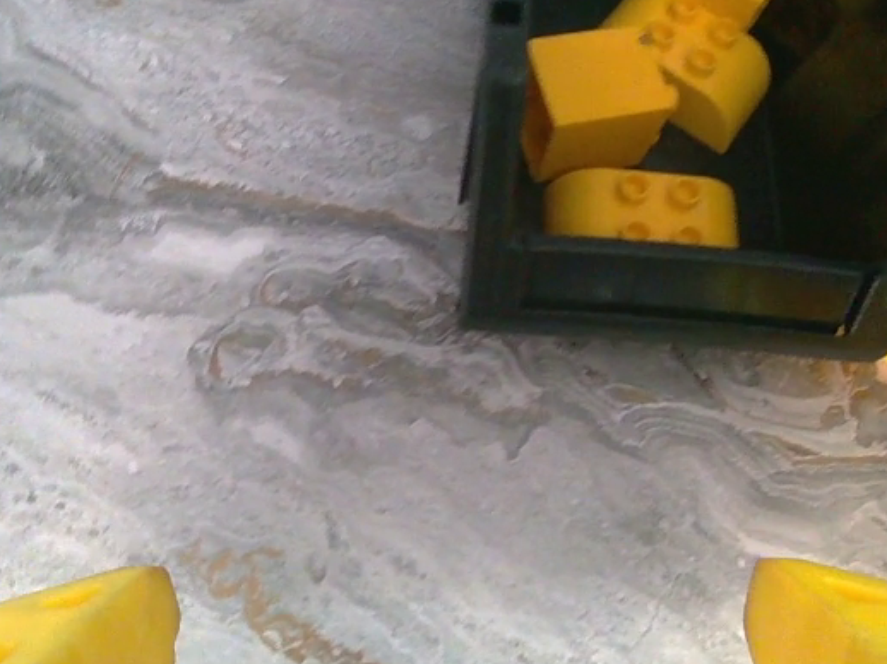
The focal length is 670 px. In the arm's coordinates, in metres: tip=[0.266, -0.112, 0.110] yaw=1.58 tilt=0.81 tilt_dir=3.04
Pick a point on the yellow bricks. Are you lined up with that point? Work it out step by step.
Yellow bricks: at (629, 100)
Where the gripper would land if lowered vertically: (419, 601)
Offset right in the image ≈ 0.058 m
Offset up in the image ≈ 0.138 m
Image right, in the arm's axes = (cos(yaw), sin(yaw)) = (cos(1.58), sin(1.58)) = (-0.009, 1.000)
Image up, in the arm's axes = (-sin(yaw), cos(yaw)) = (-1.000, -0.009)
Move = offset right × image right + offset up × image up = 0.058 × (-0.009, 1.000) + 0.138 × (-1.000, -0.009) = (-0.139, 0.057) m
Target = tip + move = (0.266, -0.112) + (-0.139, 0.057) = (0.127, -0.055) m
Distance to move = √((-0.139)² + 0.057²) = 0.150 m
Lined up (within 0.02 m)? 0.150 ≥ 0.02, so no
